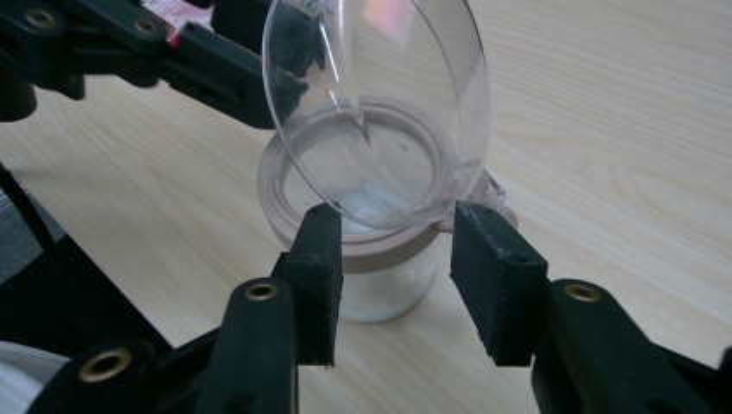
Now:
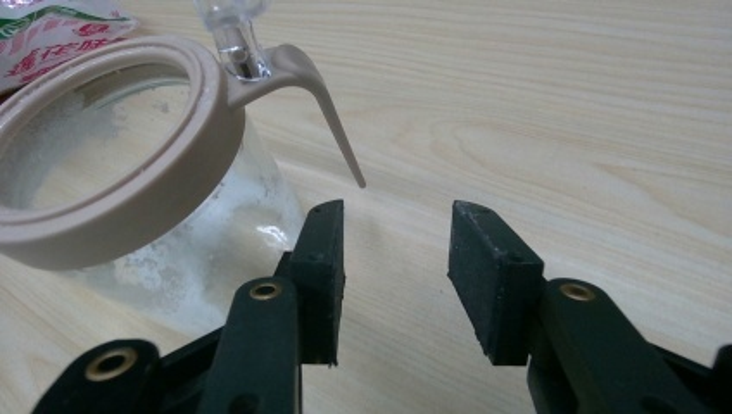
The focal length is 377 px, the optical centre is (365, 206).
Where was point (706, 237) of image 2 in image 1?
out of view
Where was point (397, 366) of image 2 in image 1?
hidden
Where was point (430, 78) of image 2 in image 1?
[605, 122]
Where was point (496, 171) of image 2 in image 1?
[667, 216]
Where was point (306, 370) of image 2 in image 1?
hidden
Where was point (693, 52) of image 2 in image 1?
out of view
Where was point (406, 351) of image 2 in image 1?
hidden
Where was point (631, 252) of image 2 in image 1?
out of view
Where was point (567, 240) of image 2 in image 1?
[729, 283]
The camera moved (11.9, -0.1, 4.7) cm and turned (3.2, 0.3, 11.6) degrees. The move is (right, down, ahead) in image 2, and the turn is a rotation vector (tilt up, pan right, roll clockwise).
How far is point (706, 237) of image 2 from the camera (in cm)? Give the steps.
Same point in image 1: out of view, so can't triangulate
Estimated depth ≈ 14.7 cm
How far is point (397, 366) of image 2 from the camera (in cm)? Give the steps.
Same point in image 1: hidden, so can't triangulate
Estimated depth ≈ 14.1 cm
